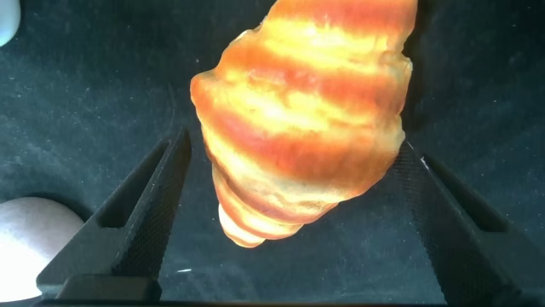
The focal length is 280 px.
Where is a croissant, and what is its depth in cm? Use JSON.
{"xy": [306, 111], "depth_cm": 8.3}
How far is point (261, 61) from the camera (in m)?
0.085
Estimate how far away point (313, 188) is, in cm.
9.2
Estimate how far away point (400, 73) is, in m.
0.089
